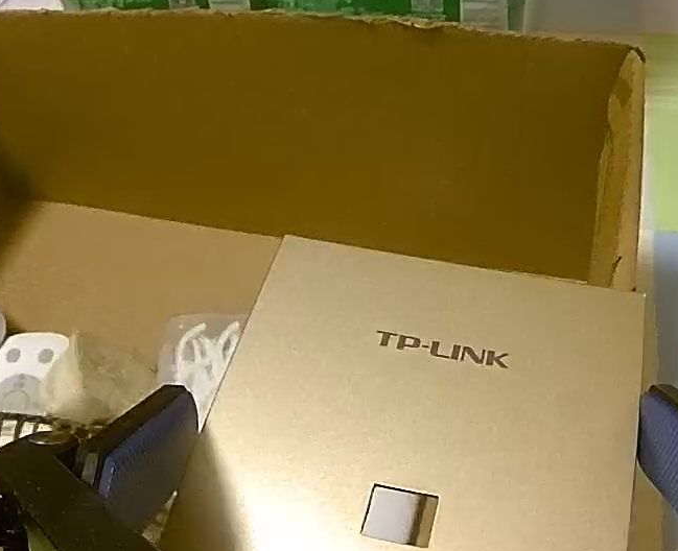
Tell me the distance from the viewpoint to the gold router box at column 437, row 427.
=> Approx. 0.138 m.
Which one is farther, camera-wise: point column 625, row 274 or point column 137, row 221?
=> Point column 137, row 221.
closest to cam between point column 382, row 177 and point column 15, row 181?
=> Point column 382, row 177.
